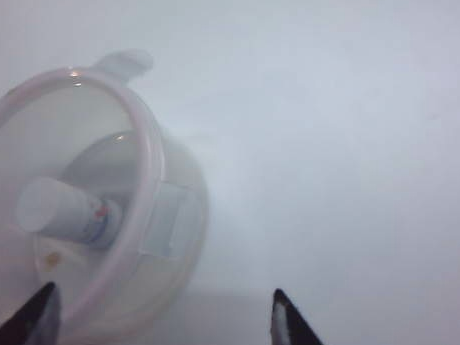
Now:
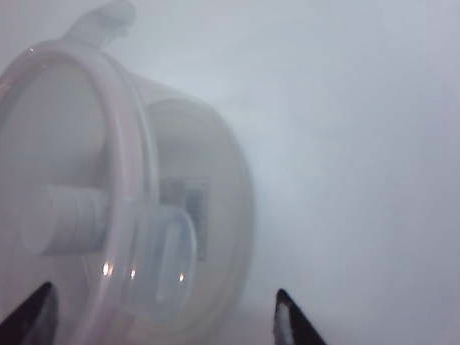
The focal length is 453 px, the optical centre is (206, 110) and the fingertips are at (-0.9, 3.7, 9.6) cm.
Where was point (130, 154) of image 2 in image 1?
[154, 149]
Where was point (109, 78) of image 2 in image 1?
[138, 101]
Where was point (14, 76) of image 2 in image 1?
[26, 89]
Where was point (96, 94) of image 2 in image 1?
[123, 111]
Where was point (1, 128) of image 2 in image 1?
out of view
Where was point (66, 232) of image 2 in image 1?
[62, 213]
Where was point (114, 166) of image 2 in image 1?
[141, 155]
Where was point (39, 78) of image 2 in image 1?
[51, 94]
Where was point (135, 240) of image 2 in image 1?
[155, 205]
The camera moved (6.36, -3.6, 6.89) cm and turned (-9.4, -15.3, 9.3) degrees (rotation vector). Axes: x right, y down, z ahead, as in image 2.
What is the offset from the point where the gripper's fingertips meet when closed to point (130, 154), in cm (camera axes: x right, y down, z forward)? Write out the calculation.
Match in image 1: (154, 149)
Lens distortion: small
Without the rotation = (154, 149) rotated by (9.4, 15.3, -9.3) degrees = (276, 72)
Disparity in x = 276 - 130 = 146 px
Pixels from centre = 276 - 206 = 70 px
Depth = (focal length * move right - pixels from centre * move ahead) / disparity = (453 * 6.36 - 70 * 6.89) / 146 = (2881.08 - 482.3) / 146 = 2398.78 / 146 = 16.4 cm
Right of the camera = (x - centre x) * depth / focal length = (130 - 206) * 16.4 / 453 = -2.8 cm
Down from the camera = (y - centre y) * depth / focal length = (154 - 110) * 16.4 / 453 = 1.6 cm
Offset = (right, down, depth) - fingertips = (-2.8, 1.6, 16.4) - (-0.9, 3.7, 9.6) = (-1.9, -2.1, 6.8) cm
Is that point where the fingertips would close? no
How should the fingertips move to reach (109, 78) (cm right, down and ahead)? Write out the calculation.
Match in image 1: (138, 101)
Lens distortion: small
Without the rotation = (138, 101) rotated by (9.4, 15.3, -9.3) degrees = (253, 27)
Disparity in x = 253 - 109 = 144 px
Pixels from centre = 253 - 206 = 47 px
Depth = (focal length * move right - pixels from centre * move ahead) / disparity = (453 * 6.36 - 47 * 6.89) / 144 = (2881.08 - 323.83) / 144 = 2557.25 / 144 = 17.8 cm
Right of the camera = (x - centre x) * depth / focal length = (109 - 206) * 17.8 / 453 = -3.8 cm
Down from the camera = (y - centre y) * depth / focal length = (78 - 110) * 17.8 / 453 = -1.3 cm
Offset = (right, down, depth) - fingertips = (-3.8, -1.3, 17.8) - (-0.9, 3.7, 9.6) = (-2.9, -5.0, 8.2) cm
Is that point where the fingertips would close? no
